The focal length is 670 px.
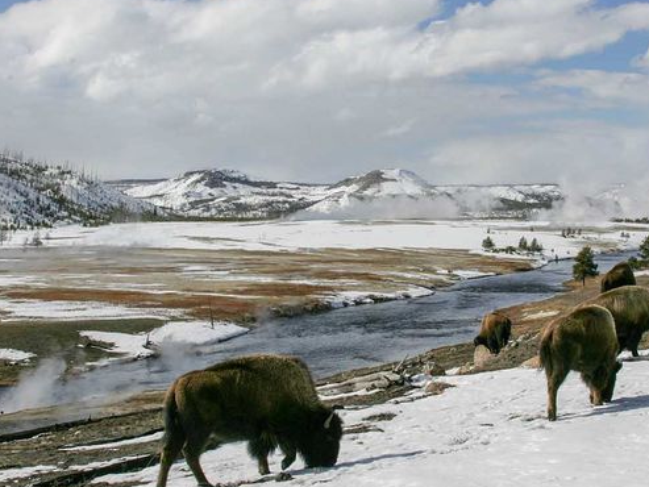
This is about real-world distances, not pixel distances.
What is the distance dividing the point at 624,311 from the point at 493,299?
53.1 m

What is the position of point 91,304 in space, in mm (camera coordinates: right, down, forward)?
(-20860, 5563, 63225)

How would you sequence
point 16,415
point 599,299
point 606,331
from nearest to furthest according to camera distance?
point 606,331
point 599,299
point 16,415

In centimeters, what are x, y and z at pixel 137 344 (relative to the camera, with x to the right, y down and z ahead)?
(-1271, 694, 4770)

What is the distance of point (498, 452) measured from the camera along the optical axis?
33.9 ft

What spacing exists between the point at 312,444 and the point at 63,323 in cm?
4554

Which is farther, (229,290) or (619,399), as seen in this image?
(229,290)

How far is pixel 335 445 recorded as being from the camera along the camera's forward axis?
11278 mm

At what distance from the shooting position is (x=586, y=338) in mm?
12576

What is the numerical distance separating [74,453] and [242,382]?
9.23m

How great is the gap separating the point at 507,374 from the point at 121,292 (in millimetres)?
58547

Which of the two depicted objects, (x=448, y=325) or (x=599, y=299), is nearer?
(x=599, y=299)

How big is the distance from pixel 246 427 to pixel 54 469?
7.17 metres

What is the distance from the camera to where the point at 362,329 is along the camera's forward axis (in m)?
51.7

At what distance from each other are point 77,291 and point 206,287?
13372 millimetres

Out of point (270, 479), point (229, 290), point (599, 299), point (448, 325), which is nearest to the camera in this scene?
point (270, 479)

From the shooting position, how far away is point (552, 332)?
12721 millimetres

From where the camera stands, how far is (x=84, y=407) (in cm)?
3117

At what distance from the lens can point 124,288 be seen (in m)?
76.5

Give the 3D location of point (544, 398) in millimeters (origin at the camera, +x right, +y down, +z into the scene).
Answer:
(4995, 3520, 14854)

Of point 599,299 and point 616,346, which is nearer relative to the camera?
point 616,346

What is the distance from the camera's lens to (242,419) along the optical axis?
10880mm

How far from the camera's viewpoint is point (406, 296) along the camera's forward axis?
72.3m
